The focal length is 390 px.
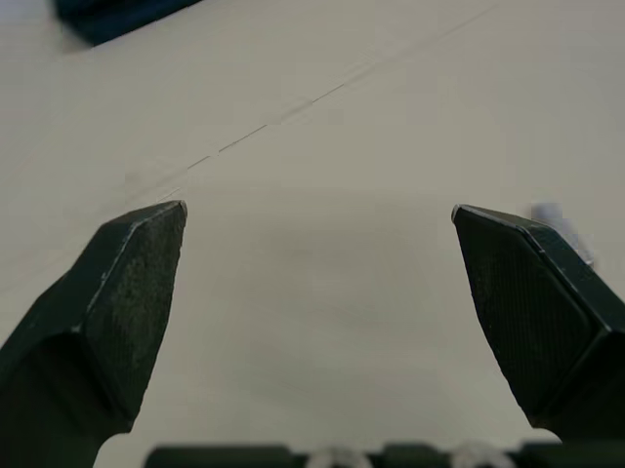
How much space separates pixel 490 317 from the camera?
81 millimetres

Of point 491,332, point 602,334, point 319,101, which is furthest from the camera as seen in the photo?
point 319,101

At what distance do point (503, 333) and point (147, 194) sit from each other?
0.248 metres

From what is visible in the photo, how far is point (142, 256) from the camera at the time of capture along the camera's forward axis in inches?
2.80

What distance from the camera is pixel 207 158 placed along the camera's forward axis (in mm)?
277

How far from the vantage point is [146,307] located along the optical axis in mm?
73

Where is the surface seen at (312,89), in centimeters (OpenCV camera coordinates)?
(0.0, -11.7, 30.5)

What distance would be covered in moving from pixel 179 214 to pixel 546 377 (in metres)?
0.086

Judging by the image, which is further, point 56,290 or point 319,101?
point 319,101

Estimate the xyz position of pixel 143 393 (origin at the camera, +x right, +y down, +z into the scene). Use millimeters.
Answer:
(-32, 30, 71)

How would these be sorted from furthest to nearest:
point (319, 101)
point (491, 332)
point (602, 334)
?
1. point (319, 101)
2. point (491, 332)
3. point (602, 334)

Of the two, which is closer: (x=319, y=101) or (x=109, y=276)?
(x=109, y=276)

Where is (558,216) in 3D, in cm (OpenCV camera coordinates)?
(11.0, -0.8, 16.8)

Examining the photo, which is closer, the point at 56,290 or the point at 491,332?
the point at 56,290

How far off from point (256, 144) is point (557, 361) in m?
0.243

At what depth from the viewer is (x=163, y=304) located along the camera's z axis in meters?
0.082

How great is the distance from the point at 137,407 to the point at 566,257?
0.081 m

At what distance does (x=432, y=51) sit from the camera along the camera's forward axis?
29.9 cm

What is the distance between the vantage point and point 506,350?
75 mm

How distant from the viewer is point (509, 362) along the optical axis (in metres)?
0.074

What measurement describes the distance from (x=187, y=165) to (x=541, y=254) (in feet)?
0.838

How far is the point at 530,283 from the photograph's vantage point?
0.222 feet

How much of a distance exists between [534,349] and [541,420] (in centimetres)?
1.3
